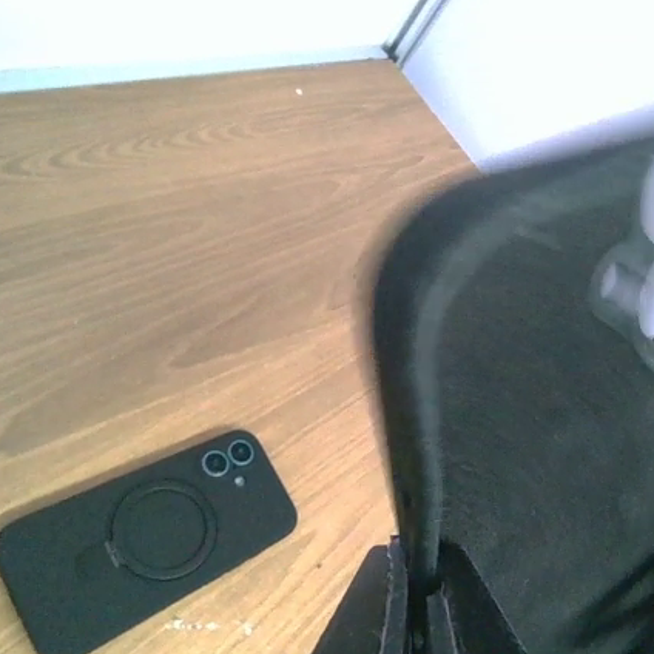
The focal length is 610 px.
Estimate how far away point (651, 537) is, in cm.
16.1
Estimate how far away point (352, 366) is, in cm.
47.2
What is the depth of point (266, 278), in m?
0.47
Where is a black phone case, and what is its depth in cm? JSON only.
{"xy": [97, 560], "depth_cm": 30.9}
